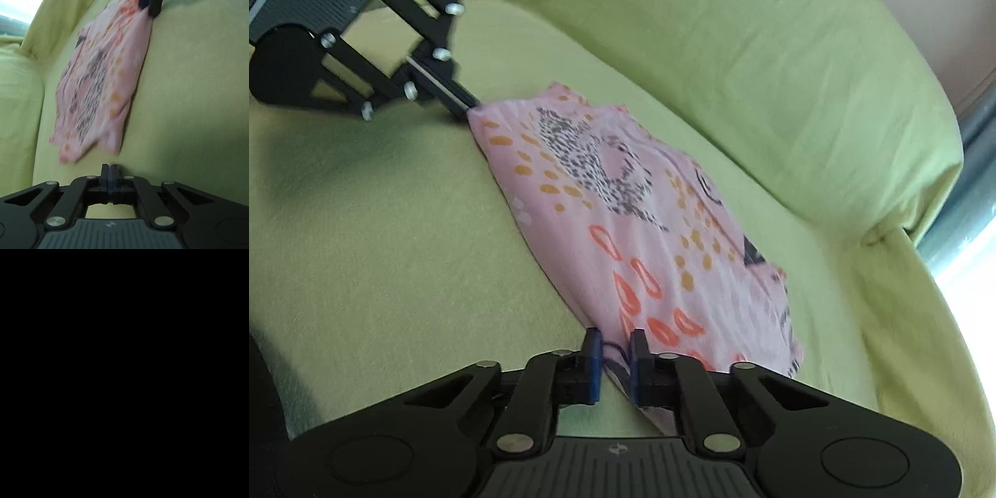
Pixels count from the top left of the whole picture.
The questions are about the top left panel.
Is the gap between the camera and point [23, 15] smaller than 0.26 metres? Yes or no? No.
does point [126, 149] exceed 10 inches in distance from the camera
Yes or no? No.
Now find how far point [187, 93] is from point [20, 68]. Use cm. Around 63.8 centimetres, point to point.
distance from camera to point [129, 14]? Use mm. Approximately 212 millimetres.
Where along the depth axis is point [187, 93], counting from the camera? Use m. Close to 0.134 metres.
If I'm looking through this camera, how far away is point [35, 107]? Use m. Roughly 0.516 metres.
